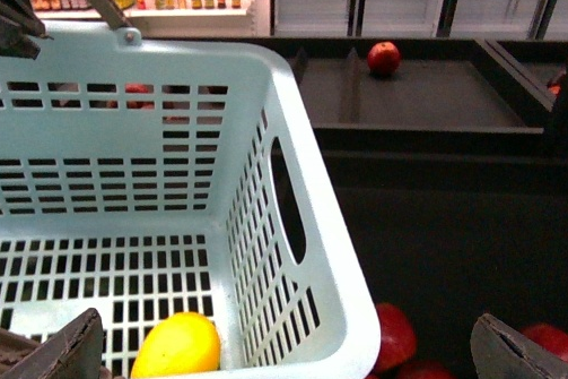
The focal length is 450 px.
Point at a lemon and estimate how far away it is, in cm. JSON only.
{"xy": [183, 343], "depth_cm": 34.0}
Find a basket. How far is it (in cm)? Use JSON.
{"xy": [67, 190], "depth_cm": 42.8}
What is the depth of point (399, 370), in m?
0.43
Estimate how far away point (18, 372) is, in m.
0.08
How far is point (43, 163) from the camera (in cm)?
41.2
